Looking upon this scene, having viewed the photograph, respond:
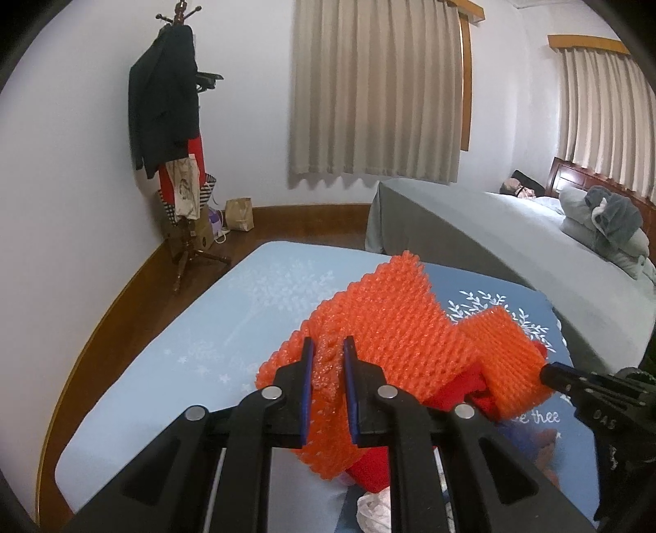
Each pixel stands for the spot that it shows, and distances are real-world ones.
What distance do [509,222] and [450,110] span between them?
56.27 inches

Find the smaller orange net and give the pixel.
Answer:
(509, 361)

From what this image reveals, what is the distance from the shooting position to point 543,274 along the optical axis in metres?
0.541

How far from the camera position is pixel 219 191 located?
6.106 feet

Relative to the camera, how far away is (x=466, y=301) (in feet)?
1.152

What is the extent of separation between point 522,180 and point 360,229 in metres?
2.005

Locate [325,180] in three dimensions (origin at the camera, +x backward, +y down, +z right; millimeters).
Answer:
(-1968, -822, -20)

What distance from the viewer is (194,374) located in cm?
22.8

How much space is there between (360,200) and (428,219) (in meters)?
1.132

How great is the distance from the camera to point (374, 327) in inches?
5.36

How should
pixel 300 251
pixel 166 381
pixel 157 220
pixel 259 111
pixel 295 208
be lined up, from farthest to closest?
pixel 295 208 > pixel 259 111 > pixel 157 220 > pixel 300 251 > pixel 166 381

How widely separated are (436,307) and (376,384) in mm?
92

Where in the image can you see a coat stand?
(180, 12)

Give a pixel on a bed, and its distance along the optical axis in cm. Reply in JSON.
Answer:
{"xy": [512, 254], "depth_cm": 65.8}

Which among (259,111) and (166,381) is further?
(259,111)

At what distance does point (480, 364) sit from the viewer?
0.169 metres

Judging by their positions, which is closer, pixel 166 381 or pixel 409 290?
pixel 409 290

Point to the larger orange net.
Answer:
[377,320]

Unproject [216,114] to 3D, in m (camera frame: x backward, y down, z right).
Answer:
(-1.507, -1.287, -0.872)

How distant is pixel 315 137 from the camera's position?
5.610 ft

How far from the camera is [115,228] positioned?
2.881ft
